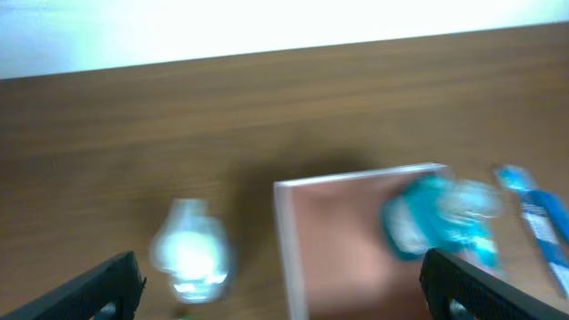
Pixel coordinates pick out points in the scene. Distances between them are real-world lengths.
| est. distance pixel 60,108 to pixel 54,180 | 12.3 cm. |
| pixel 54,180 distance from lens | 41.4 cm. |
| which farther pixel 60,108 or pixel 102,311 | Pixel 60,108. |
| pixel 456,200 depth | 23.8 cm. |
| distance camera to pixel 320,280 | 37.3 cm. |
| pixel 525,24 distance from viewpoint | 58.2 cm. |
